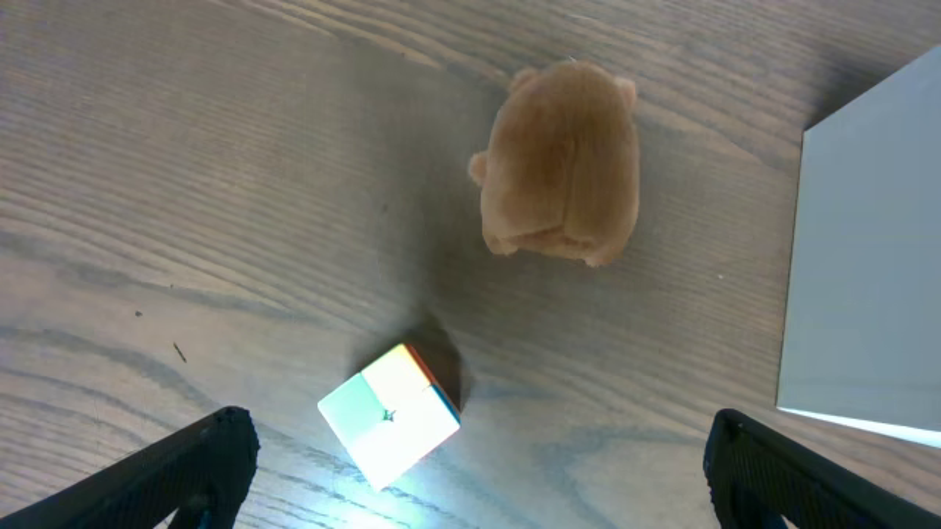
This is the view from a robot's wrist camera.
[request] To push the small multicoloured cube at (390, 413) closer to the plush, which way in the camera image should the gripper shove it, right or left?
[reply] right
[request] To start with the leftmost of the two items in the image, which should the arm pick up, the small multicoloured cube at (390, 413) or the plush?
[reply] the small multicoloured cube
